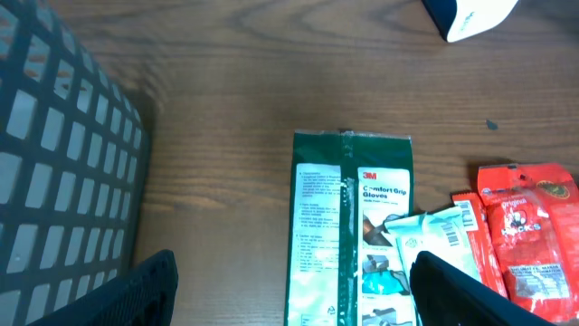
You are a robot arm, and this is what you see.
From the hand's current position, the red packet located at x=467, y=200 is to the right.
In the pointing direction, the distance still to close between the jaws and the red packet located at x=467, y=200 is 20.1 centimetres.
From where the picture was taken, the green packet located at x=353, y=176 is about 33.3 centimetres away.
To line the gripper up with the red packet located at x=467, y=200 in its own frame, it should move 19.4 centimetres right and 10.6 centimetres down.
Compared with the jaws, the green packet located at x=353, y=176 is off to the right.
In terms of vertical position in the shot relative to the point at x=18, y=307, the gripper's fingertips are further up.
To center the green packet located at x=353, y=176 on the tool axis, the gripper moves 7.0 centimetres right and 8.7 centimetres down.
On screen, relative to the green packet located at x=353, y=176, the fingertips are lower.
